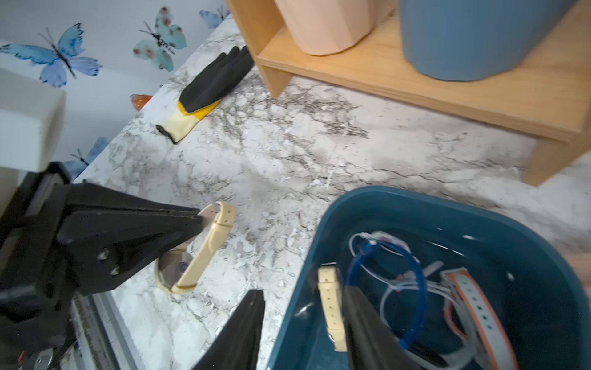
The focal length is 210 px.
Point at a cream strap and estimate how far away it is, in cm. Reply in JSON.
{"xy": [222, 222], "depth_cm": 14.2}
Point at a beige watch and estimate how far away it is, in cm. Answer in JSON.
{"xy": [179, 270], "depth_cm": 16.3}
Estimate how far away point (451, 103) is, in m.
0.186
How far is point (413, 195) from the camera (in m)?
0.171
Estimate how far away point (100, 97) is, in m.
0.518
